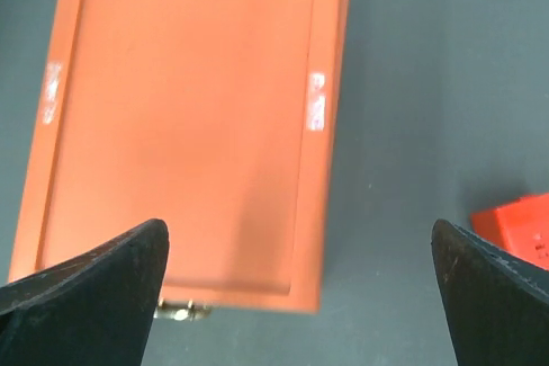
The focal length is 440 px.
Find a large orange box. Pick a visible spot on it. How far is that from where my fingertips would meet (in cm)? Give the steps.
Where the fingertips would meet: at (299, 229), depth ≈ 14.9 cm
Large orange box: at (191, 83), depth ≈ 24.4 cm
Ahead = object depth − fingertip depth = 24.4 − 14.9 = 9.5 cm
Right of the fingertips ≈ -6.2 cm
Down from the fingertips ≈ -6.7 cm
Straight-line distance = √(ahead² + right² + down²) = √(9.5² + (-6.2)² + (-6.7)²) = 13.2 cm
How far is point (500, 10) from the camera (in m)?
0.404
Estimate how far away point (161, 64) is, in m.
0.245
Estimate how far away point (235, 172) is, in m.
0.236
